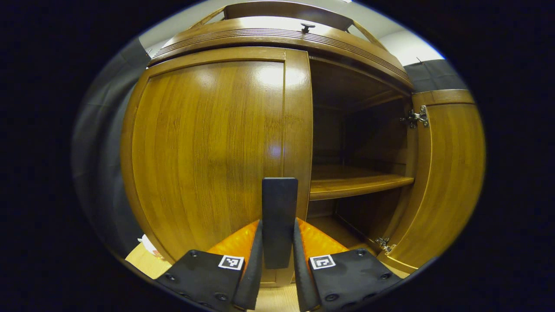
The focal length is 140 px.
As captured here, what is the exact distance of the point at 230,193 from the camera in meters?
0.147

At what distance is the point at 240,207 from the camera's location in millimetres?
150

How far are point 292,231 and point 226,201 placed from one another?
0.273ft

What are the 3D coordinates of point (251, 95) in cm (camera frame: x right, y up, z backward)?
(-2.8, 7.8, -13.6)

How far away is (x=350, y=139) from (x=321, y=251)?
491 millimetres

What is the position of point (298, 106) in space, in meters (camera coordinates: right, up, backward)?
(0.024, 0.065, -0.144)

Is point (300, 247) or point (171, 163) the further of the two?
point (171, 163)

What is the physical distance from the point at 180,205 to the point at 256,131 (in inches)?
5.73

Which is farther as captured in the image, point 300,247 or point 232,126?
point 232,126

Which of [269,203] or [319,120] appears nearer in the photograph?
[269,203]

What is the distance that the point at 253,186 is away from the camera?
0.150m

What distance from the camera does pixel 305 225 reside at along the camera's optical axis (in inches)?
4.60

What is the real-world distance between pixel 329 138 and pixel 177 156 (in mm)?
501

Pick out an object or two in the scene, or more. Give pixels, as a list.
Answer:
- drawer knob (307, 27)
- wooden shoe cabinet (282, 37)
- inner shelf (355, 184)

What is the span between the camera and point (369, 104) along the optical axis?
12.90 inches

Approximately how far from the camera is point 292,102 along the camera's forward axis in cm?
14.2

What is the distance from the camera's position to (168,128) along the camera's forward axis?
4.91 inches

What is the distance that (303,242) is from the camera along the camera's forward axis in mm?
88
